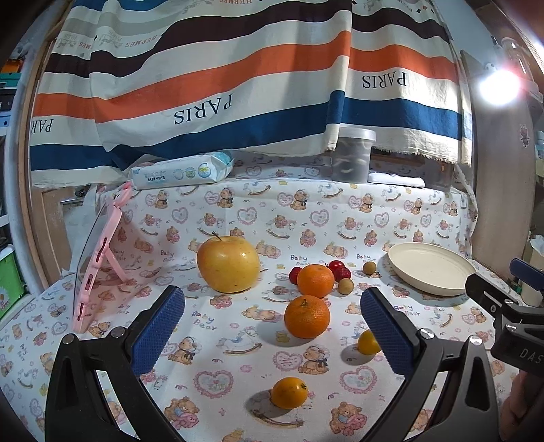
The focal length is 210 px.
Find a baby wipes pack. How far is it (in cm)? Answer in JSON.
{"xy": [206, 168], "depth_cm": 34.3}
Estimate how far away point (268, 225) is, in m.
0.382
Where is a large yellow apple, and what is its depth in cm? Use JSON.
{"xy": [227, 261], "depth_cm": 26.4}
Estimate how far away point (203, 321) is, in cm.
22.4
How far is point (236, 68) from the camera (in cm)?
32.2
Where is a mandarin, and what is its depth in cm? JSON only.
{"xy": [306, 317], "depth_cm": 19.3}
